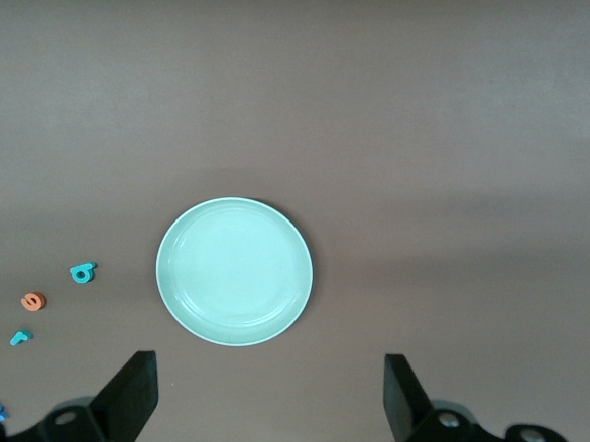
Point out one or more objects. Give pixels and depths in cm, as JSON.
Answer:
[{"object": "green plate", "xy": [233, 271], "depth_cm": 51.7}]

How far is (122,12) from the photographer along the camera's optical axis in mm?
461

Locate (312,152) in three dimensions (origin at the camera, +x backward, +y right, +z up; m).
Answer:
(-0.488, 0.021, 0.086)

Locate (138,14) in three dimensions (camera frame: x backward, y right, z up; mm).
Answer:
(-461, -185, 245)

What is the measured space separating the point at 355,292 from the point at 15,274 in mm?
462

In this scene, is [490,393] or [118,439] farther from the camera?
[490,393]

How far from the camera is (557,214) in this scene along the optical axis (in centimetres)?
49.5

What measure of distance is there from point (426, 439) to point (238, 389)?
510 mm

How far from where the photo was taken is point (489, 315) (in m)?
0.52

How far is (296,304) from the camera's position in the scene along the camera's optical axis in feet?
1.68

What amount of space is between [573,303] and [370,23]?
1.488 feet

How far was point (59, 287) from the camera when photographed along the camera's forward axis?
0.53m

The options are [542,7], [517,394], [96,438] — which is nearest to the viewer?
[96,438]

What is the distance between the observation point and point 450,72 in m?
0.47

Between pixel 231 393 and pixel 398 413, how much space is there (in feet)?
1.60

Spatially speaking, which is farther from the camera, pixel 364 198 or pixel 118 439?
pixel 364 198

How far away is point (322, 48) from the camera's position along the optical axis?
463 mm

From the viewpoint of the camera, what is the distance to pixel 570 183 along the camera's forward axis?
1.598 feet
